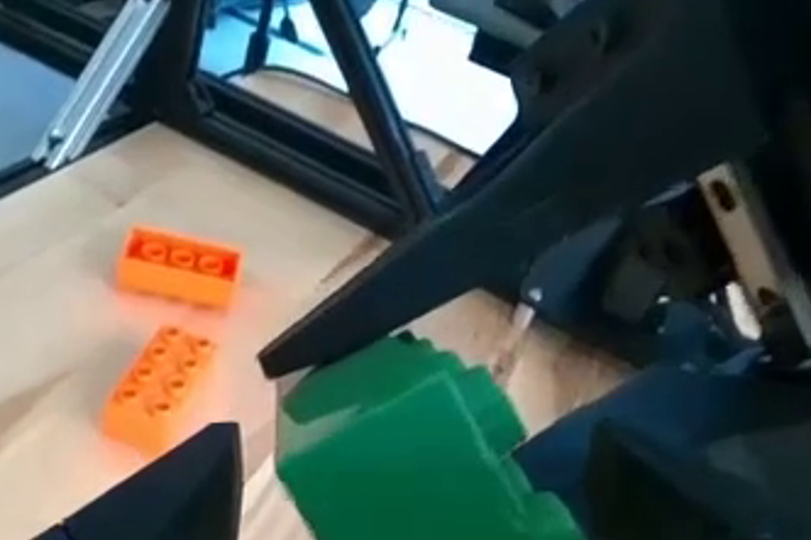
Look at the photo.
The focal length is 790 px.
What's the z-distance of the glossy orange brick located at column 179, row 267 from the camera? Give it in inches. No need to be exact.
17 in

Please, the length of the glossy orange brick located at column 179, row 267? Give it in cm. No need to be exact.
6 cm

